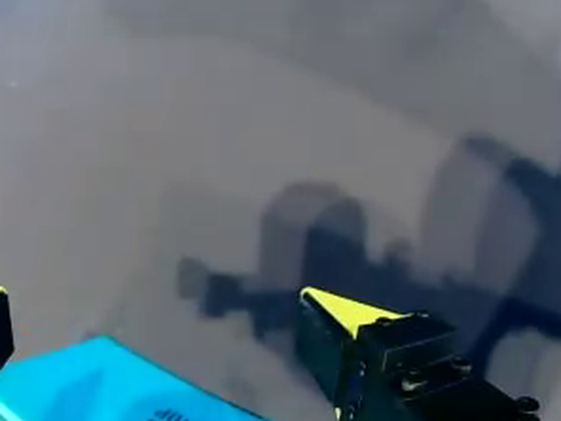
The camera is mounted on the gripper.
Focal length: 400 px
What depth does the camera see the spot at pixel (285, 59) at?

28.8 cm.

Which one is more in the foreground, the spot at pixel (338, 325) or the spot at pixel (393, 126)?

The spot at pixel (338, 325).

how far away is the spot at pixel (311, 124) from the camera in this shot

28.4 cm.

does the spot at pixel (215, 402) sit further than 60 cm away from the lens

No.

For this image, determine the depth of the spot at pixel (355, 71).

28.2 cm.

